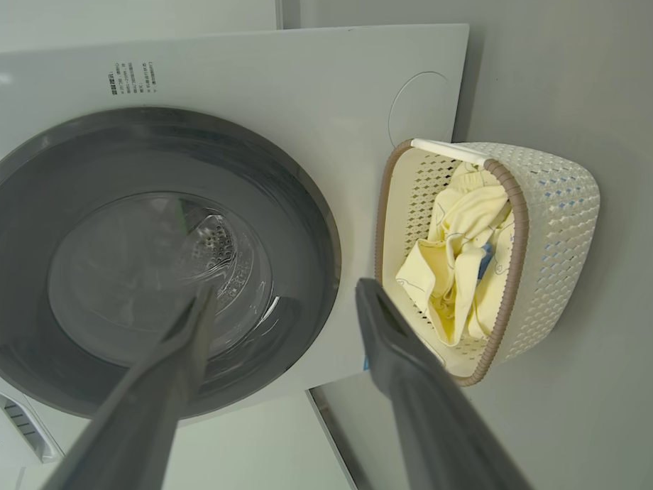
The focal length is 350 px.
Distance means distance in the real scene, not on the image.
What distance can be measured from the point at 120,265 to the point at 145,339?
128 mm

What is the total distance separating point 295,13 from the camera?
0.938m

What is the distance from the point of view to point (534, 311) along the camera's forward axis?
15.67 inches

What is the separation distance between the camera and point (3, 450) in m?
0.472

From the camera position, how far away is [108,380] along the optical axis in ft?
1.569

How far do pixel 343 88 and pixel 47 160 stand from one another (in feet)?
1.096

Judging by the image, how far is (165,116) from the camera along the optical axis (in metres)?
0.337

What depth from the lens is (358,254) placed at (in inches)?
22.36

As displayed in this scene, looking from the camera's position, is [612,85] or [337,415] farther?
[337,415]

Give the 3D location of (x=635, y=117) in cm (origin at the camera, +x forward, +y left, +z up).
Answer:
(35.5, -29.1, 12.0)

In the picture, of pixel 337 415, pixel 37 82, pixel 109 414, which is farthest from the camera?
pixel 337 415

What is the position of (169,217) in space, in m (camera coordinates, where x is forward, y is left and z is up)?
(0.469, 0.216, 0.038)

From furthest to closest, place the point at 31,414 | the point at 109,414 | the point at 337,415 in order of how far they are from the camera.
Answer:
1. the point at 337,415
2. the point at 31,414
3. the point at 109,414

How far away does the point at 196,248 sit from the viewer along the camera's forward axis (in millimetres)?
511

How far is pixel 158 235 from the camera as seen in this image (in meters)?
0.474

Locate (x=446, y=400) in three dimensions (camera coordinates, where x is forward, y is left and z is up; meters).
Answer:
(0.071, -0.023, -0.030)

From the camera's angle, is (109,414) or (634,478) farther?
(634,478)

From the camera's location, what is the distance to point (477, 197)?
18.52 inches

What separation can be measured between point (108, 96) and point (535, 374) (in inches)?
24.97

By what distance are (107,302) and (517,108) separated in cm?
60.5

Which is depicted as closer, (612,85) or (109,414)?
(109,414)

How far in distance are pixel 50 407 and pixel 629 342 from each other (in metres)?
0.732
